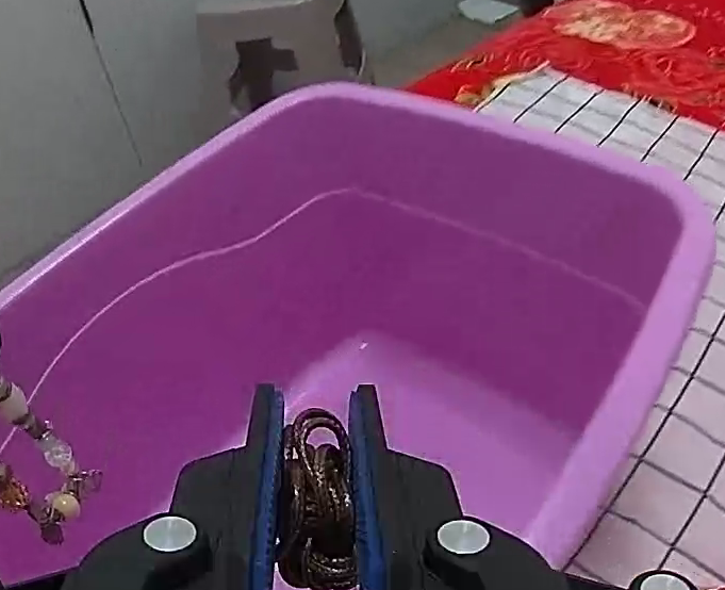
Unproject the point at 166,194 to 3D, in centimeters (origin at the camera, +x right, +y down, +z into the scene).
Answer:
(-10.1, -5.1, 32.4)

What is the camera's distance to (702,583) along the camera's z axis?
30.9cm

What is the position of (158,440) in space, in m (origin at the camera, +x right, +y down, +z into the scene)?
(-0.121, 0.088, 0.371)

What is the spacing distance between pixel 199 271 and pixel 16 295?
4.26 inches

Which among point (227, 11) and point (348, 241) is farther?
point (227, 11)

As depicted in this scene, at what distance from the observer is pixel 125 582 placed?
68 mm

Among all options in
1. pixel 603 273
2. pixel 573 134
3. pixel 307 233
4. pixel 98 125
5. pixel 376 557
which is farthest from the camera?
pixel 98 125

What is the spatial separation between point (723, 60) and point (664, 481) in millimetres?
627

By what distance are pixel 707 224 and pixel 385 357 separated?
0.260 metres

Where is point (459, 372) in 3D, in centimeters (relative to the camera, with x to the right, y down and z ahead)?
(6.4, 5.1, 42.8)

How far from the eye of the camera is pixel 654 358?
0.664ft

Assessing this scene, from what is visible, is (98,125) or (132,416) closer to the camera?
(132,416)

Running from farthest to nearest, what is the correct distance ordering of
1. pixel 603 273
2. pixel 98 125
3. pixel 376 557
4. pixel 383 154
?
pixel 98 125
pixel 383 154
pixel 603 273
pixel 376 557

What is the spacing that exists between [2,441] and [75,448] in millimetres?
46

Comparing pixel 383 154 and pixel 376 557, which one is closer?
pixel 376 557

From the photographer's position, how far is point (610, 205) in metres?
0.288

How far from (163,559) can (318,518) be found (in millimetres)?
38

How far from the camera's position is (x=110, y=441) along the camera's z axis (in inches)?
13.51

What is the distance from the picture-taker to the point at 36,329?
289mm

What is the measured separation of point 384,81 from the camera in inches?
73.61

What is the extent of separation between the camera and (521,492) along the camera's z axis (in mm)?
374

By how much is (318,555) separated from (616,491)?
0.310 metres

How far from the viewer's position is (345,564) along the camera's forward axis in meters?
0.106
